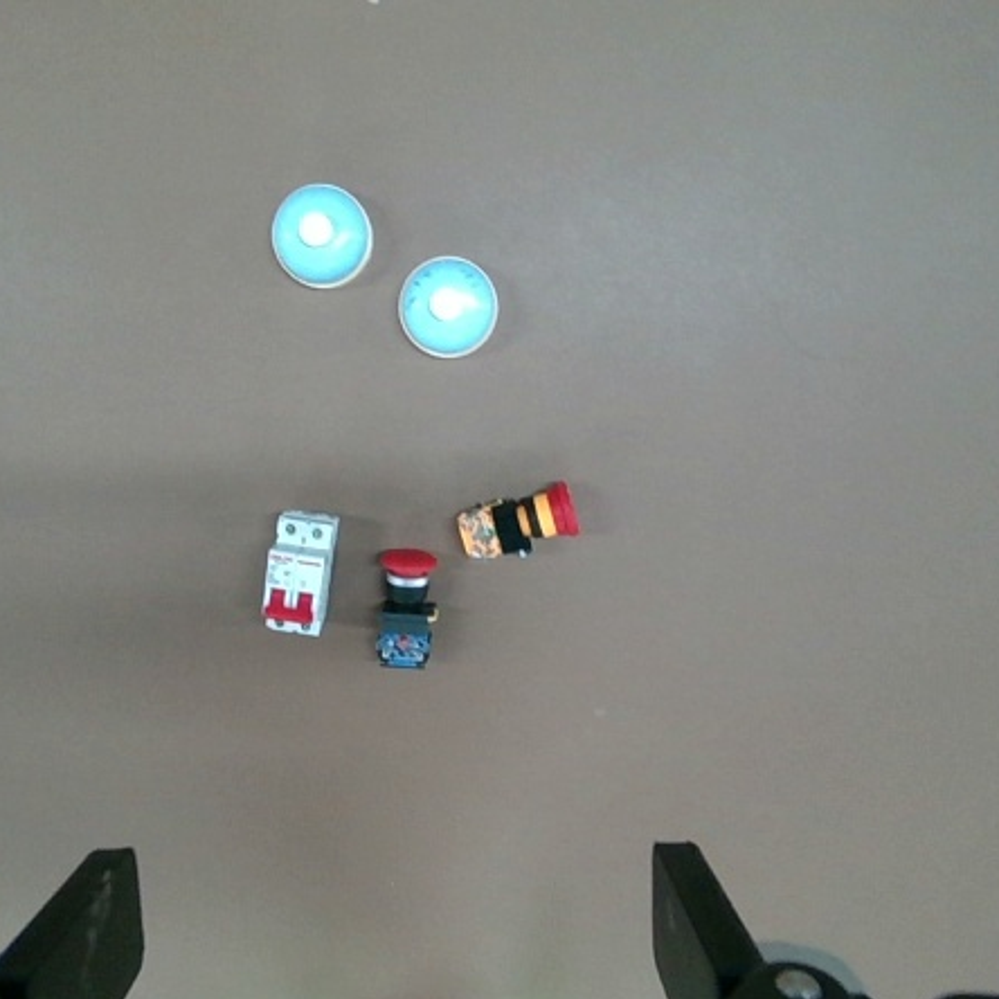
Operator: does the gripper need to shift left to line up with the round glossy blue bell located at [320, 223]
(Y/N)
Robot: Y
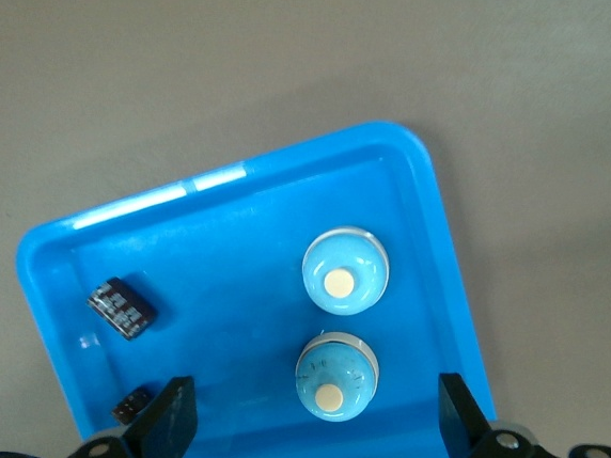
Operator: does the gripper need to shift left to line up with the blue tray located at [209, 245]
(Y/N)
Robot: Y
